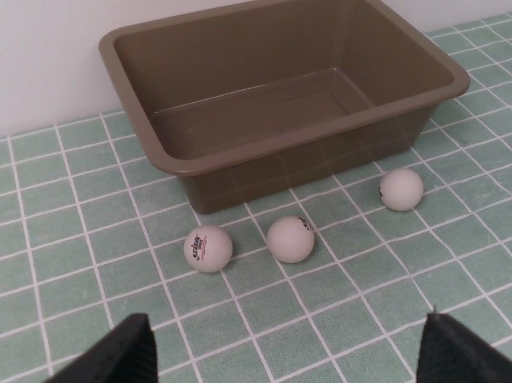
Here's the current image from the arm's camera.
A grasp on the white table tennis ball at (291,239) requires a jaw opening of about 3.9 centimetres.
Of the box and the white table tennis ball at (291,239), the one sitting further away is the box.
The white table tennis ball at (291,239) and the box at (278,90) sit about 25.9 centimetres from each other.
